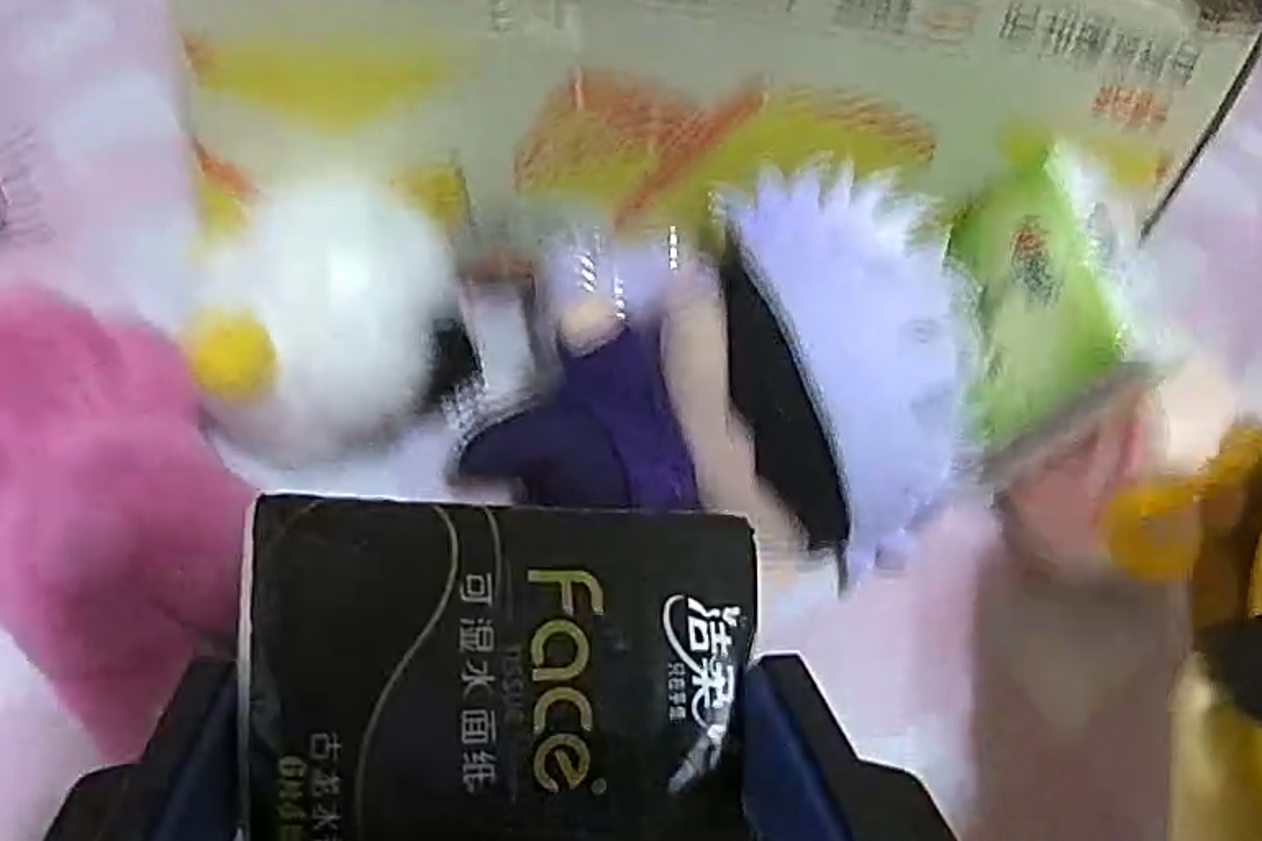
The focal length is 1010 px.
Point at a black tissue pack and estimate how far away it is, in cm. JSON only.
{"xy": [494, 686], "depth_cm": 11.3}
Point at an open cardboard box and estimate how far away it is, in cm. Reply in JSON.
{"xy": [676, 2], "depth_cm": 18.1}
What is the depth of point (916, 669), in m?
0.21
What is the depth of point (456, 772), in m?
0.11
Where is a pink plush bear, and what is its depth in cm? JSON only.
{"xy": [68, 464], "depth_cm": 17.7}
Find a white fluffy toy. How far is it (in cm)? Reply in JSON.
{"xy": [333, 317], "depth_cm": 19.5}
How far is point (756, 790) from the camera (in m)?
0.11
